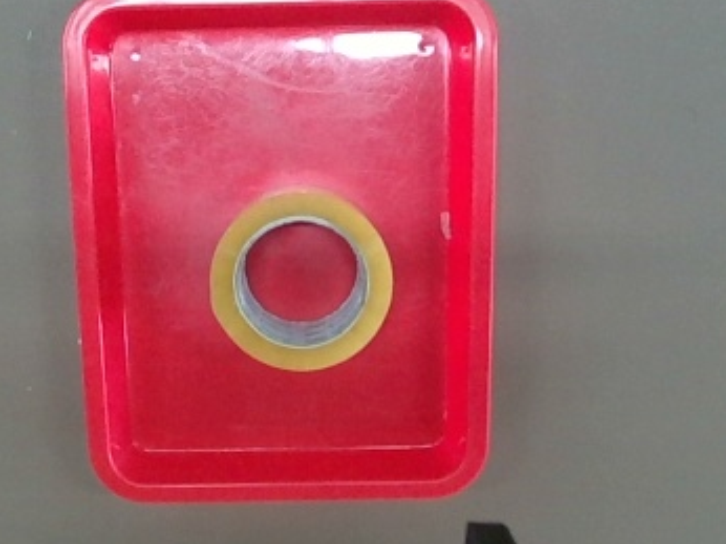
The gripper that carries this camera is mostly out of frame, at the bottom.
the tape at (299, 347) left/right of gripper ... right
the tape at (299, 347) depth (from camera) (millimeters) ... 506
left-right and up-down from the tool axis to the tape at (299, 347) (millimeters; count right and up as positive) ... [20, -42]
